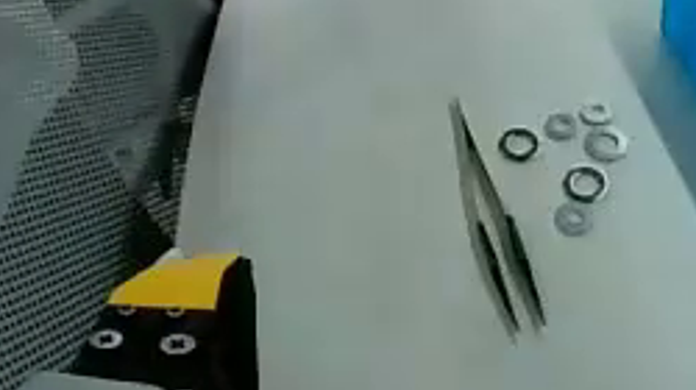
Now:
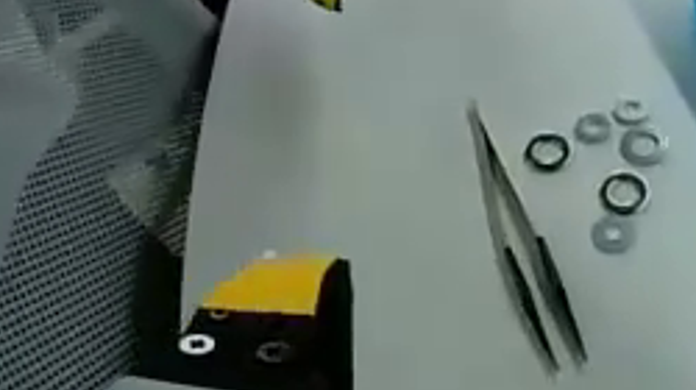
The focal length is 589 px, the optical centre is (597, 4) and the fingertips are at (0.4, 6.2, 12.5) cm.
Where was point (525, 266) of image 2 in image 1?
[494, 241]
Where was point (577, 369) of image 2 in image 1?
[536, 333]
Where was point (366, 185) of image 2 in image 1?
[350, 163]
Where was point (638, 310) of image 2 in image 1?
[594, 287]
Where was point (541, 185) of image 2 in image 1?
[512, 172]
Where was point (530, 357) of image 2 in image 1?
[496, 322]
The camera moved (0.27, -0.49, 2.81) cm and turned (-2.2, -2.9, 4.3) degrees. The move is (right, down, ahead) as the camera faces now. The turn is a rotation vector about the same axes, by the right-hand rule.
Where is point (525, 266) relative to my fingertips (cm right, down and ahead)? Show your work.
In image 1: (494, 241)
Lens distortion: large, but it mostly cancels out here
Corrected for the turn = (494, 241) rotated by (2.2, 2.9, -4.3) degrees = (543, 219)
Parallax in y = 219 - 266 = -47 px
Pixels from centre = 219 - 4 = 215 px
Depth = (focal length * move down - pixels from centre * move ahead) / parallax = (589 * (-0.49) - 215 * 2.81) / (-47) = (-288.61 - 604.15) / (-47) = -892.76 / (-47) = 19.0 cm
Right of the camera ~ -2.5 cm
Down from the camera ~ 9.2 cm
From the fingertips = (right, down, depth) - fingertips = (-2.5, 9.2, 19.0) - (0.4, 6.2, 12.5) = (-2.9, 3.0, 6.5) cm
Would the fingertips close on that exact spot? no
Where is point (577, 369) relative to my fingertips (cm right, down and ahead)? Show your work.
In image 1: (536, 333)
Lens distortion: too large to triangulate
Estimated depth ~ 16.1 cm
Right of the camera ~ -0.6 cm
Down from the camera ~ 11.6 cm
From the fingertips = (right, down, depth) - fingertips = (-0.6, 11.6, 16.1) - (0.4, 6.2, 12.5) = (-1.0, 5.4, 3.6) cm
Would the fingertips close on that exact spot? no
